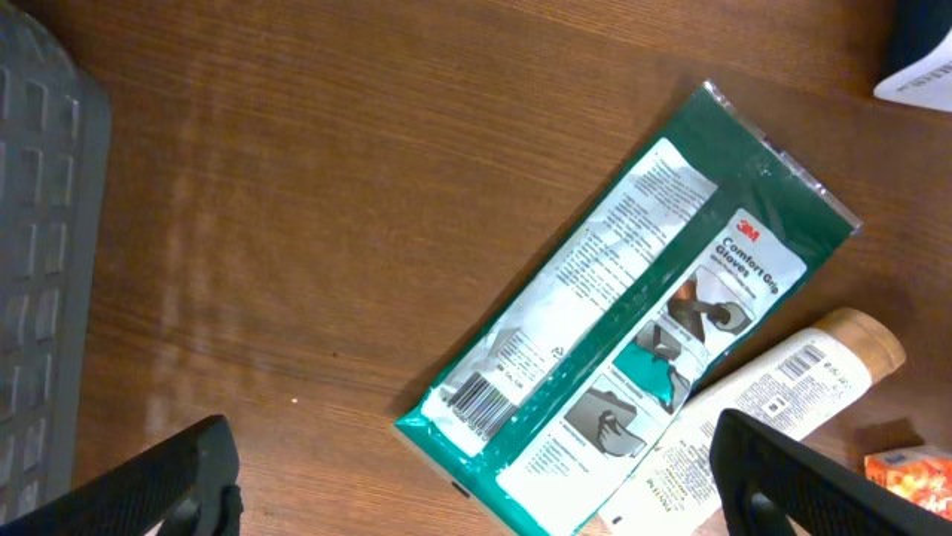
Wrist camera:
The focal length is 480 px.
Along the direction of approach, how far does the package located at (x=711, y=228) lie ahead of the tips?
Close to 9.0 inches.
You're trying to reach the package located at (x=711, y=228). Move left or right?
Right, I think.
